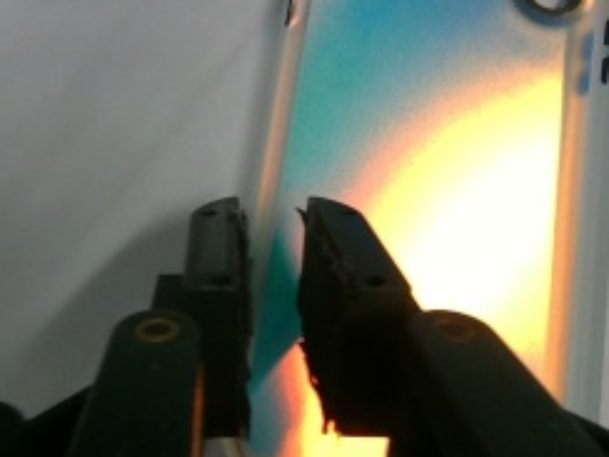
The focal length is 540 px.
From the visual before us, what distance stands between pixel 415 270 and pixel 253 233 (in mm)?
36

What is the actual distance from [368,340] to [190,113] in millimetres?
65

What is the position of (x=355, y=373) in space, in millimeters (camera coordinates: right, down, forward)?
(7, 20, 76)

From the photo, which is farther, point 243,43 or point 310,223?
point 243,43

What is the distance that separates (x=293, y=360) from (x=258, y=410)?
0.013m

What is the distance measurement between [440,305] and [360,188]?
0.030 metres

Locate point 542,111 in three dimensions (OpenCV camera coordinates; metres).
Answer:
(0.054, -0.027, 0.135)

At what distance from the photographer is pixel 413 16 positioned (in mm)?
131

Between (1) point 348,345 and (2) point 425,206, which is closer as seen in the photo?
(1) point 348,345

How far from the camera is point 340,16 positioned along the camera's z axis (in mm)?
126

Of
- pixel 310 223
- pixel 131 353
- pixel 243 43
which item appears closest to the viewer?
pixel 131 353

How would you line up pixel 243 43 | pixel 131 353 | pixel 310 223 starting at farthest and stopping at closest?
pixel 243 43 > pixel 310 223 > pixel 131 353

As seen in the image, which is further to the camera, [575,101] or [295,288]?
[575,101]

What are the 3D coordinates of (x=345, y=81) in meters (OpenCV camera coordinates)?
(0.009, -0.033, 0.124)

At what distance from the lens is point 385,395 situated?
0.078m

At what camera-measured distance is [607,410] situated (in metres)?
0.128

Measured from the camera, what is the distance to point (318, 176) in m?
0.119

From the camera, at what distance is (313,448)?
0.110m

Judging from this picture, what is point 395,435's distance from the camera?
0.076 m

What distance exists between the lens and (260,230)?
0.114m

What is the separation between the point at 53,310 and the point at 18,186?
0.087ft

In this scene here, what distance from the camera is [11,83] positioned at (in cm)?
10.5
